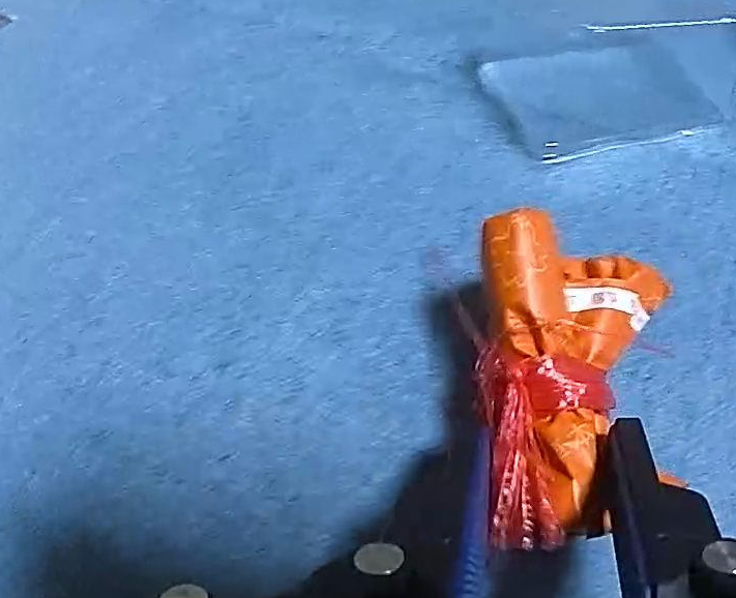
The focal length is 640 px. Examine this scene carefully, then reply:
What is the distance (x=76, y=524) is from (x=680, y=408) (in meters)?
0.150

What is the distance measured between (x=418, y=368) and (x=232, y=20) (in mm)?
167

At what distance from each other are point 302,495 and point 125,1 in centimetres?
23.2

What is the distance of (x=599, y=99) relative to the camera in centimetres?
19.8

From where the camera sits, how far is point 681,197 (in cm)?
17.3

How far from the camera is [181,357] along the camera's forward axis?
6.22 inches

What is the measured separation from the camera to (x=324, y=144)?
193mm

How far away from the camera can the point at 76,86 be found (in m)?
0.223

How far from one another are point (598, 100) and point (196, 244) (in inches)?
5.41

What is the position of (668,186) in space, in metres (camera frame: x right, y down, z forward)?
(0.090, -0.034, 0.176)

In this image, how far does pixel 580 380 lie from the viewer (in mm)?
116

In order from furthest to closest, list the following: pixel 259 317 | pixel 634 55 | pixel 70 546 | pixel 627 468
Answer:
pixel 634 55
pixel 259 317
pixel 70 546
pixel 627 468

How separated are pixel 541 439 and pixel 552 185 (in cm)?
9.2

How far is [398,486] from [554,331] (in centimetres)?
4.9

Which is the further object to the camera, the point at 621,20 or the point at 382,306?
the point at 621,20

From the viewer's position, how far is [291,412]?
0.148m

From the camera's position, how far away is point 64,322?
0.546ft

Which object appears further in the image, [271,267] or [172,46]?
[172,46]

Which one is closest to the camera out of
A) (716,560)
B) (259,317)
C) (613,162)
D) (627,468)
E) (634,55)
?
(716,560)

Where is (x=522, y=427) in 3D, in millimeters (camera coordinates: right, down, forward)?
(28, 24, 113)

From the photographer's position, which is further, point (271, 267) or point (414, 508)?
point (271, 267)

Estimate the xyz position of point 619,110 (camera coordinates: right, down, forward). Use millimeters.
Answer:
(82, -64, 195)

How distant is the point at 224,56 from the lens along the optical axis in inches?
8.74
